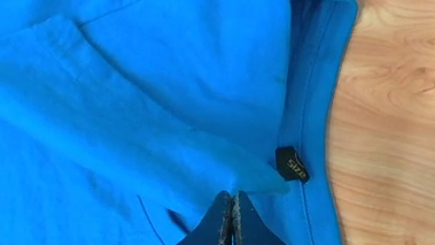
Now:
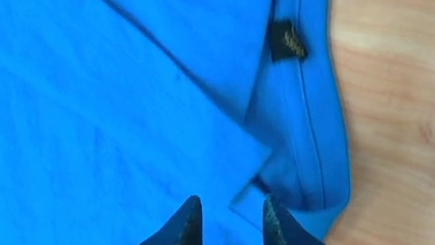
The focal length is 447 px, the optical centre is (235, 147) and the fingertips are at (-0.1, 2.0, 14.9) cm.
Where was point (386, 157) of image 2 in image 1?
out of view
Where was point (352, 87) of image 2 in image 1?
[347, 204]
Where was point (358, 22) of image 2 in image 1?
[350, 149]
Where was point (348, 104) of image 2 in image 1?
[343, 219]
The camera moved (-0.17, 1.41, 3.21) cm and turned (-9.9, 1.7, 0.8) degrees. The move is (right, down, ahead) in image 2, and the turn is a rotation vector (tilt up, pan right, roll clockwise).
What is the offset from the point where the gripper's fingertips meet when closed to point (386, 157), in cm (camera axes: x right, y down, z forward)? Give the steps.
In image 1: out of view, so can't triangulate
Depth ≈ 18.4 cm
Right of the camera = (x − centre x) × depth / focal length = (386 − 235) × 18.4 / 447 = 6.2 cm
Down from the camera = (y − centre y) × depth / focal length = (157 − 147) × 18.4 / 447 = 0.4 cm
From the fingertips = (right, down, depth) − fingertips = (6.2, 0.4, 18.4) − (-0.1, 2.0, 14.9) = (6.3, -1.6, 3.5) cm
Between the fingers? no
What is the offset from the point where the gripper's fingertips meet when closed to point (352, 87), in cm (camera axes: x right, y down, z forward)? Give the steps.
In image 1: (347, 204)
Lens distortion: small
Without the rotation = (347, 204) rotated by (9.9, -1.7, -0.8) degrees = (333, 125)
Shift in y = 125 − 87 = 38 px
Pixels from centre = 125 − 147 = -22 px
Depth = (focal length × move down − pixels from centre × move ahead) / shift = (447 × 1.41 − (-22) × 3.21) / 38 = (630.27 − (-70.62)) / 38 = 700.89 / 38 = 18.4 cm
Right of the camera = (x − centre x) × depth / focal length = (352 − 235) × 18.4 / 447 = 4.8 cm
Down from the camera = (y − centre y) × depth / focal length = (87 − 147) × 18.4 / 447 = -2.5 cm
From the fingertips = (right, down, depth) − fingertips = (4.8, -2.5, 18.4) − (-0.1, 2.0, 14.9) = (4.9, -4.5, 3.5) cm
Between the fingers? no
